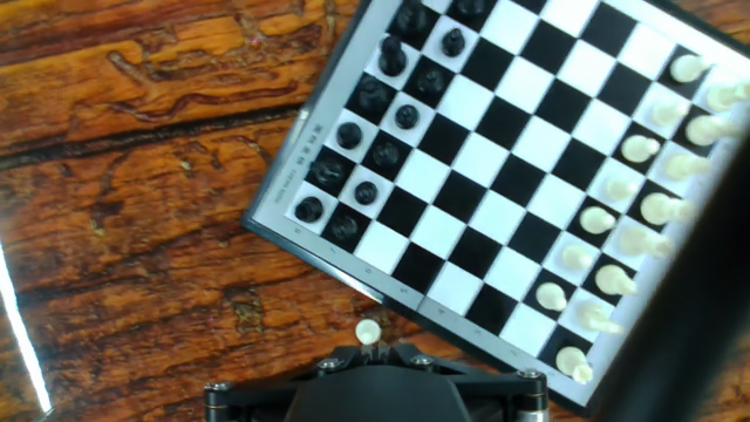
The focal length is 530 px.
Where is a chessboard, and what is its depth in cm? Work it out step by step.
Position in the image: (504, 158)
Opposite edges: (337, 48), (682, 241)
Size in the image = sqrt((682 - 337)^2 + (241 - 48)^2) = 395 px
True size: about 21.2 cm
Distance from the camera = focal length * true size / size in the image = 530 * 21.2 / 395 = 28.4 cm
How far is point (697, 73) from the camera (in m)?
0.28
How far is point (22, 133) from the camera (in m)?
0.32
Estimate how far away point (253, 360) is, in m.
0.31
